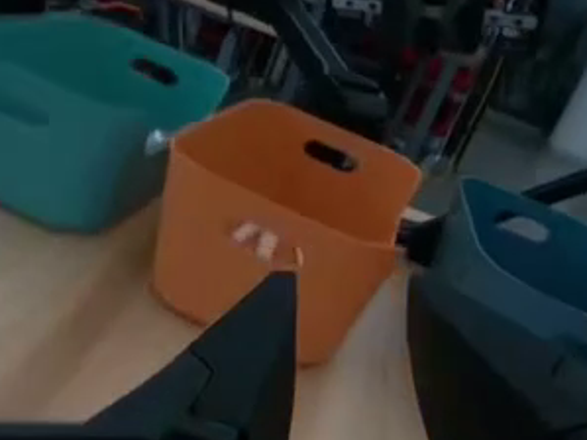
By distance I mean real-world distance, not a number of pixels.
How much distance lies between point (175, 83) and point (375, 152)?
0.790 ft

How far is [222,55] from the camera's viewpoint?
3048mm

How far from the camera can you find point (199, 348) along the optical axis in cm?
7.7

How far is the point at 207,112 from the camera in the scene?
2.269 feet

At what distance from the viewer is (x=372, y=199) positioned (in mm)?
661

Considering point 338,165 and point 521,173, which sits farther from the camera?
point 521,173

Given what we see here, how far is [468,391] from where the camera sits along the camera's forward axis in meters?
0.08

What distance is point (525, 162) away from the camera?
16.452ft

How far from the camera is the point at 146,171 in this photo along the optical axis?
54.8 cm

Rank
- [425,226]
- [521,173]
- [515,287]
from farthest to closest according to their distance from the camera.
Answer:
[521,173]
[425,226]
[515,287]

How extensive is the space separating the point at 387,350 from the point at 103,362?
0.803 feet

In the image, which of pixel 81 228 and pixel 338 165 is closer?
pixel 81 228

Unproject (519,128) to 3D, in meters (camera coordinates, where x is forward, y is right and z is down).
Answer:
(5.206, 1.872, -0.757)

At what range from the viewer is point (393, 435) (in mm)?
448

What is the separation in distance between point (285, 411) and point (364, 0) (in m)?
0.51

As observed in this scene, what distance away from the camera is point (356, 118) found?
0.69 metres

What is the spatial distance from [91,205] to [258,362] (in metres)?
0.46

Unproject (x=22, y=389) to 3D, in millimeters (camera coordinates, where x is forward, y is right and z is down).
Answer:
(362, -152, 95)

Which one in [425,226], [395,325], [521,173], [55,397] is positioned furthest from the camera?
[521,173]

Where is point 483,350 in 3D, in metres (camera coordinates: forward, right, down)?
(0.076, 0.023, 0.016)

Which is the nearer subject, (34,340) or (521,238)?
(34,340)

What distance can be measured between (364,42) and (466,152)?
4.42m

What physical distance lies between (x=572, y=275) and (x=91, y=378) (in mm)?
524
